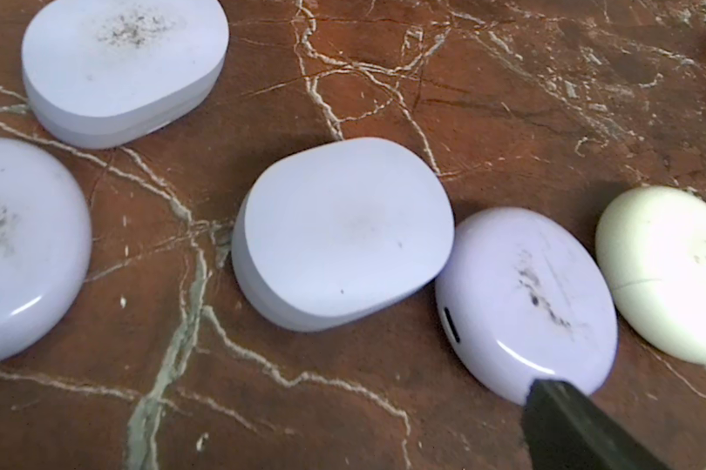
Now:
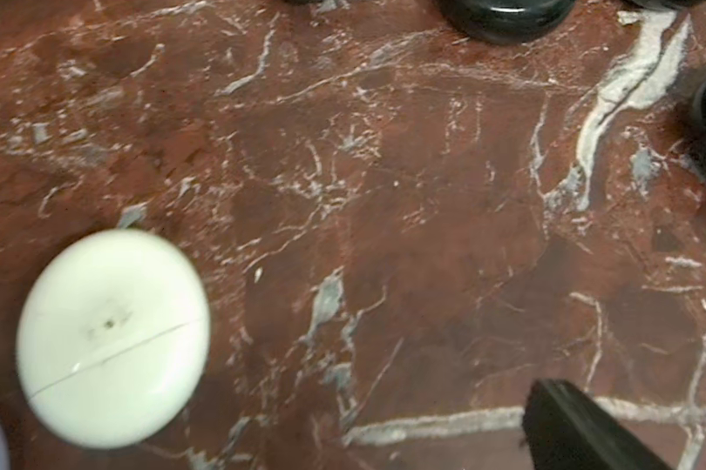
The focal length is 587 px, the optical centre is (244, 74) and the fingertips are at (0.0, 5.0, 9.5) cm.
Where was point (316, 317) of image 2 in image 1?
out of view
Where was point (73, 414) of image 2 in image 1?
[671, 312]
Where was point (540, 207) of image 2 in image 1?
out of view
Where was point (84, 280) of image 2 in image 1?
[682, 216]
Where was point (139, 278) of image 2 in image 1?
out of view
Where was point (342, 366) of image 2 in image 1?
out of view
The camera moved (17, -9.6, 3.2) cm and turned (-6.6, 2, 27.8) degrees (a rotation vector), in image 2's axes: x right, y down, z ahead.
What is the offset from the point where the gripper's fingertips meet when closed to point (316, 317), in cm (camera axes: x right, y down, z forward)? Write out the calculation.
In image 1: out of view, so can't triangulate
Depth ≈ 16.9 cm
Right of the camera ≈ 2.1 cm
Down from the camera ≈ 6.6 cm
From the fingertips = (right, down, depth) − fingertips = (2.1, 6.6, 16.9) − (0.0, 5.0, 9.5) = (2.1, 1.6, 7.4) cm
Between the fingers? no
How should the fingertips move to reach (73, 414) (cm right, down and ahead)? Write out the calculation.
In image 1: (671, 312)
Lens distortion: small
Without the rotation = (671, 312) rotated by (6.6, -2, -27.8) degrees = (676, 26)
Disparity in x = 676 − 73 = 603 px
Pixels from centre = 676 − 244 = 432 px
Depth = (focal length × move right − pixels from centre × move ahead) / disparity = (587 × 17 − 432 × 3.2) / 603 = (9979 − 1382.4) / 603 = 8596.6 / 603 = 14.3 cm
Right of the camera ≈ -4.2 cm
Down from the camera ≈ 7.8 cm
From the fingertips = (right, down, depth) − fingertips = (-4.2, 7.8, 14.3) − (0.0, 5.0, 9.5) = (-4.2, 2.8, 4.8) cm
Between the fingers? no
